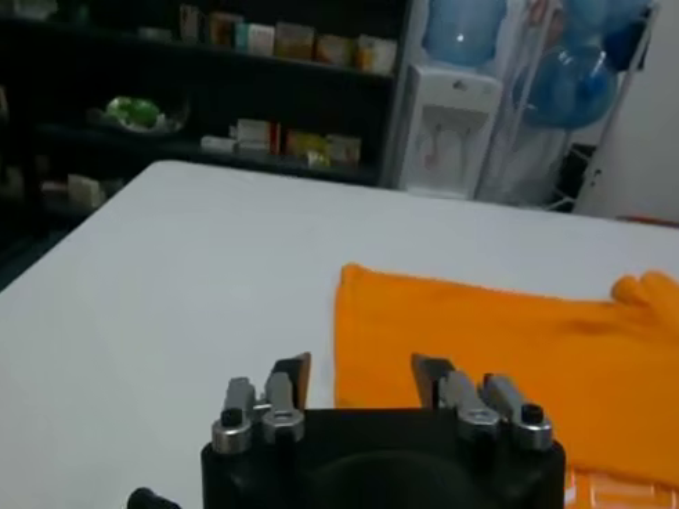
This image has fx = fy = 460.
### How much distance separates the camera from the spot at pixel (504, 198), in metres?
Approximately 2.044 metres.

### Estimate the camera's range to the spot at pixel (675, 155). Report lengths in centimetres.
Looks like 199.9 centimetres.

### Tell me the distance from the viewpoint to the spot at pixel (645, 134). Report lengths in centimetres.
About 196.1 centimetres.

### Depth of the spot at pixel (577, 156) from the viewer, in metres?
That's 1.875 metres.

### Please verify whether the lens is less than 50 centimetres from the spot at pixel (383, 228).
no

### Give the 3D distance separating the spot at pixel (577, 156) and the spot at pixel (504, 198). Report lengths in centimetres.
Best guess: 33.7 centimetres.

